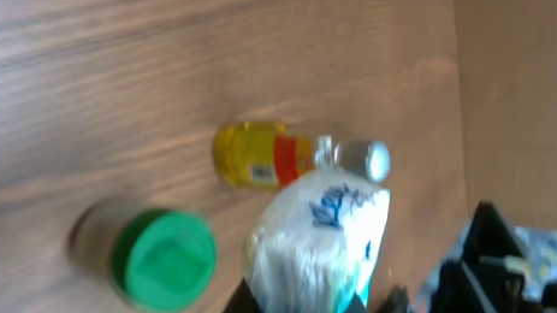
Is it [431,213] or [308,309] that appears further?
[431,213]

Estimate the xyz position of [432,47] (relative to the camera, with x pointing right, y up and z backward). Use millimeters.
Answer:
(304, 215, -759)

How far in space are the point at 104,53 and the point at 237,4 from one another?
0.149 metres

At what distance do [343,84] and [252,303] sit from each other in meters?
0.484

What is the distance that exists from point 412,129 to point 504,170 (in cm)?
34.8

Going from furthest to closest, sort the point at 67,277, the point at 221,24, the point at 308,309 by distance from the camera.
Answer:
the point at 221,24 > the point at 67,277 > the point at 308,309

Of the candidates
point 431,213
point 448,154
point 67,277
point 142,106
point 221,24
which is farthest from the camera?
point 448,154

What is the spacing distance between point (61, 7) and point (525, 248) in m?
0.488

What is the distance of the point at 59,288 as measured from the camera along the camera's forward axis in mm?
279

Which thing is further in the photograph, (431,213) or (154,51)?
(431,213)

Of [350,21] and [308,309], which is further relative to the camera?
[350,21]

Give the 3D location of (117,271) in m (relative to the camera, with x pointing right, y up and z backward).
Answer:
(-0.097, -0.069, -0.237)

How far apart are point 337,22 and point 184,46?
0.816 feet

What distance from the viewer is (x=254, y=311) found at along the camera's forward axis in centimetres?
7.3

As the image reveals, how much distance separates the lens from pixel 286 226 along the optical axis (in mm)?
85

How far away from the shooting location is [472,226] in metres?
0.436

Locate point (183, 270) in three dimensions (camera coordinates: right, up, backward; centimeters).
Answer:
(-6.2, -7.4, -25.8)

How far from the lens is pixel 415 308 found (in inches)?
26.56

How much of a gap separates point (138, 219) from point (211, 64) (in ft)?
0.571

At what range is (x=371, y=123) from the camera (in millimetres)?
593

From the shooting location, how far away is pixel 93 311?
0.297 m

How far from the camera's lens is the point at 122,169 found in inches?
12.18

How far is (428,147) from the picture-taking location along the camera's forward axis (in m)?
0.760
